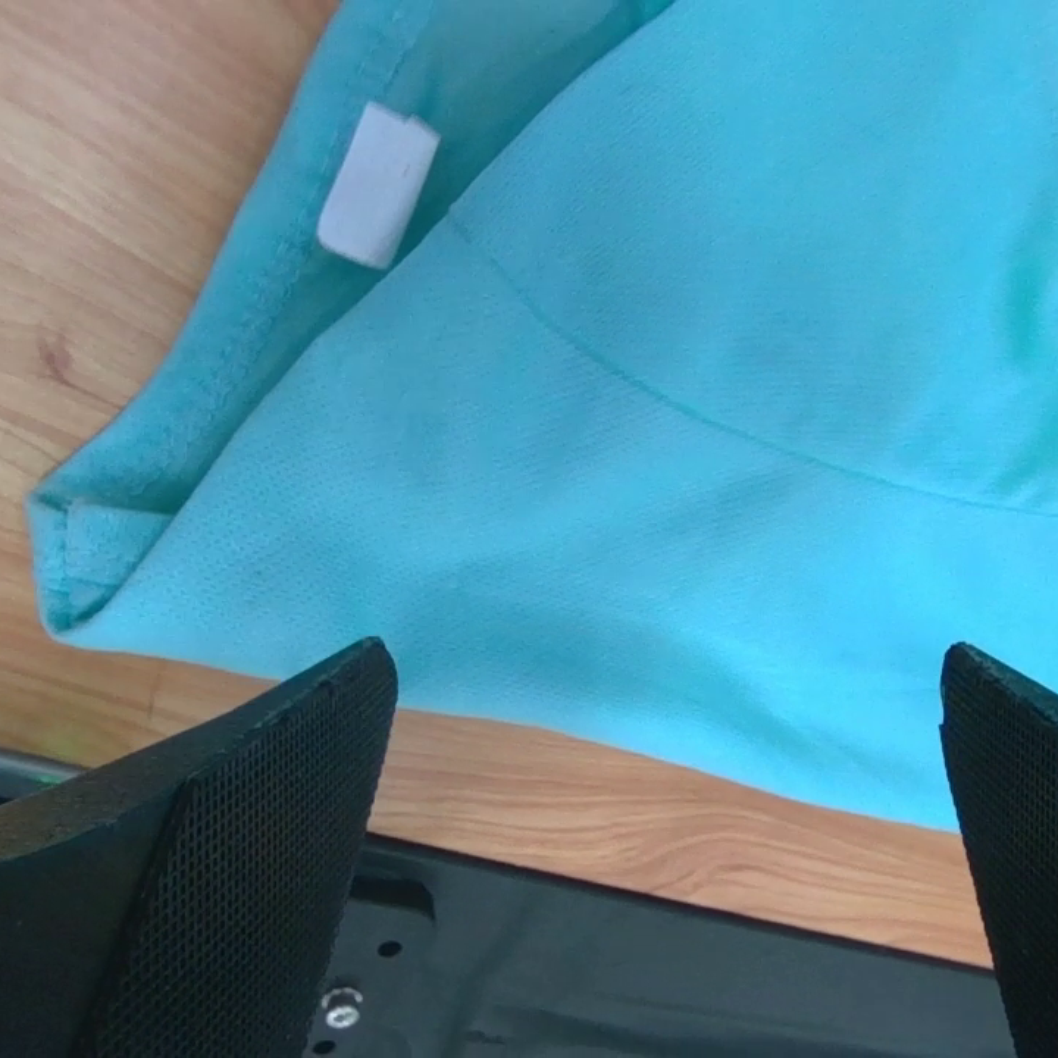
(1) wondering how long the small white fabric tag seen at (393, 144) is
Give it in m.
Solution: 0.027 m
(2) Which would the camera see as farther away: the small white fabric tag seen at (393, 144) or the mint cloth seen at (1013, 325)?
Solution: the mint cloth
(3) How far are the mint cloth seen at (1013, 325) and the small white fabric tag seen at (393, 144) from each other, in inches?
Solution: 5.9 in
